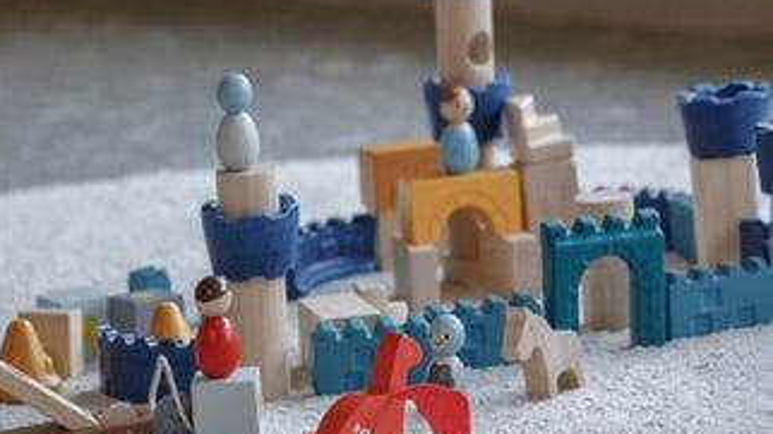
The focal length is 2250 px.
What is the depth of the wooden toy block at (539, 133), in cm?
156.5
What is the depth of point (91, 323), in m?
1.538
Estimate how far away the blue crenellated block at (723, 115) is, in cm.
152.1
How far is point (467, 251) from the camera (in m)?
1.636
